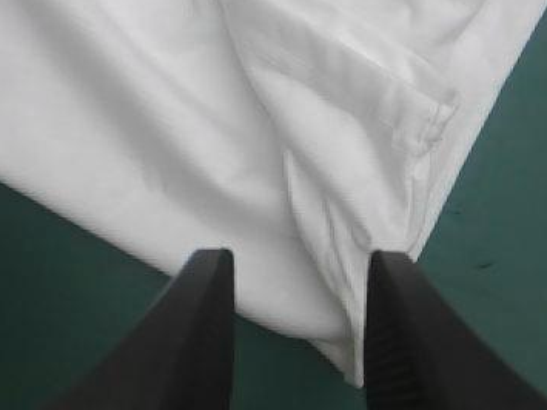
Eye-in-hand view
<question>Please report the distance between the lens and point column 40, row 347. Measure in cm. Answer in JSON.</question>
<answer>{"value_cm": 31.2}</answer>
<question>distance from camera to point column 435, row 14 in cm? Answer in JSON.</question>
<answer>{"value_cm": 30.2}</answer>
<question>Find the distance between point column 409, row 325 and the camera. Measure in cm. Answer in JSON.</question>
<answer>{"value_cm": 9.6}</answer>
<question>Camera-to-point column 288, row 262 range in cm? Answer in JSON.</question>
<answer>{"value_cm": 29.9}</answer>
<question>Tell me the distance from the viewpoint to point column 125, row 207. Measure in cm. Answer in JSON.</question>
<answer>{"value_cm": 30.7}</answer>
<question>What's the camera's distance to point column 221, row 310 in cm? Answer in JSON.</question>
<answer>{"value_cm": 10.6}</answer>
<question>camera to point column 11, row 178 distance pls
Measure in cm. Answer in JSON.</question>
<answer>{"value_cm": 31.1}</answer>
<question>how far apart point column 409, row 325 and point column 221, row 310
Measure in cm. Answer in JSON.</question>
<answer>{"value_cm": 2.6}</answer>
